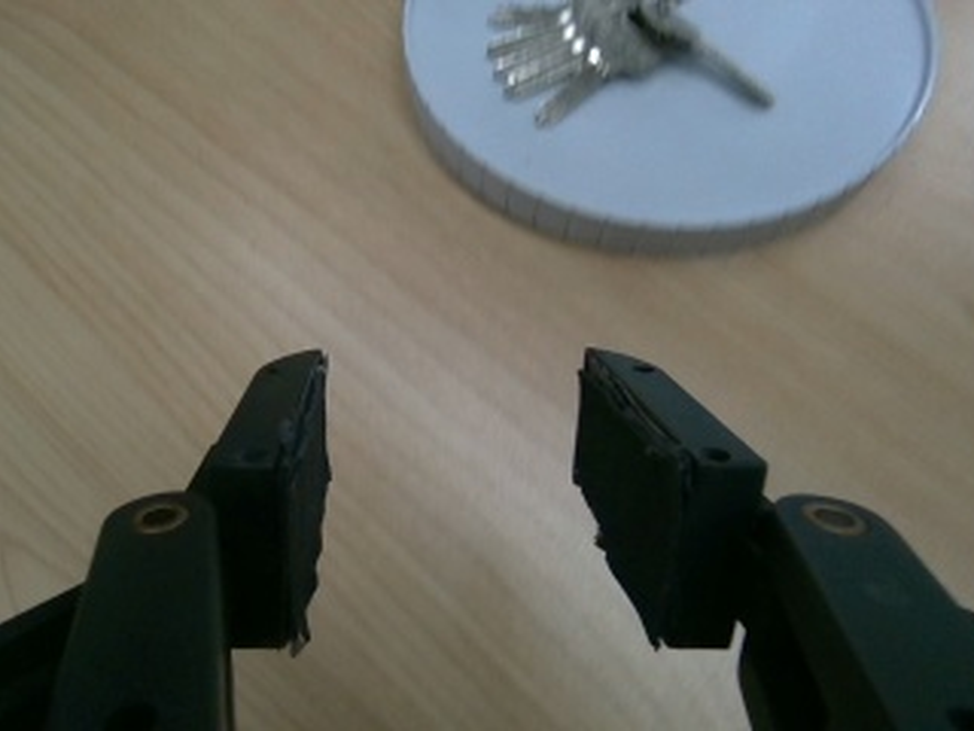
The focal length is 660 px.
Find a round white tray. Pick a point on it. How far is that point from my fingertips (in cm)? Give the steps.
Where the fingertips would meet: pixel (450, 403), depth ~ 11.2 cm
Round white tray: pixel (674, 169), depth ~ 19.9 cm
Ahead = object depth - fingertip depth = 19.9 - 11.2 = 8.7 cm
Right of the fingertips ~ 7.5 cm
Down from the fingertips ~ -6.6 cm
Straight-line distance = sqrt(ahead**2 + right**2 + down**2) = sqrt(8.7**2 + 7.5**2 + (-6.6)**2) = 13.2 cm
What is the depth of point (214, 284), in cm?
20.9
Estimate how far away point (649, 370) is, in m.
0.09
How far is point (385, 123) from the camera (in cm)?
22.8
